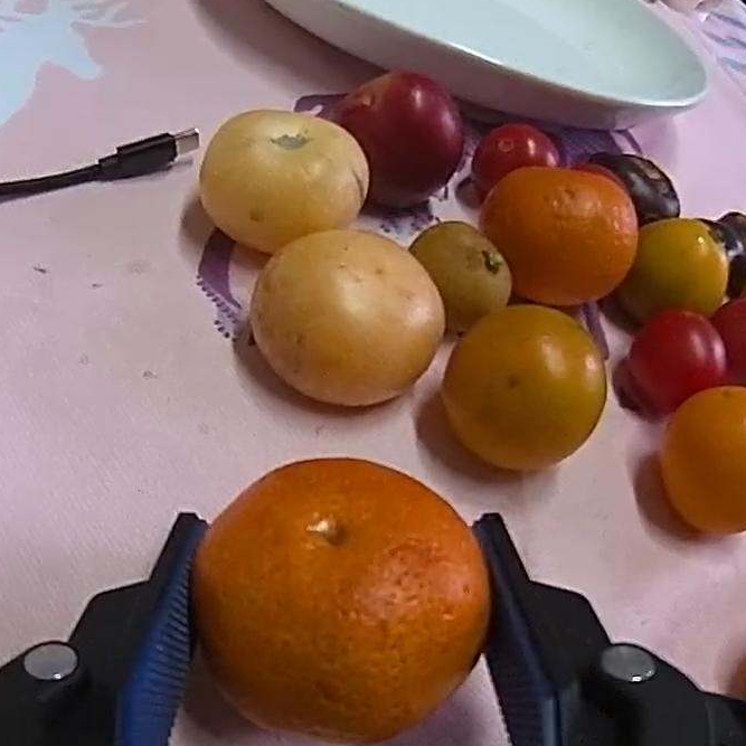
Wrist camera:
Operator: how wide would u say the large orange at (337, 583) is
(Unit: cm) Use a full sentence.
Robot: The large orange at (337, 583) measures 4.5 centimetres across.
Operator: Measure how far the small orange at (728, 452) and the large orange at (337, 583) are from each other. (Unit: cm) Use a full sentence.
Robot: A straight line from the small orange at (728, 452) to the large orange at (337, 583) would be 10.8 centimetres long.
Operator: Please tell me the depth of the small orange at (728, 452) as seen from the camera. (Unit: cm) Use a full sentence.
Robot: The distance from the camera to the small orange at (728, 452) is 14.4 centimetres.
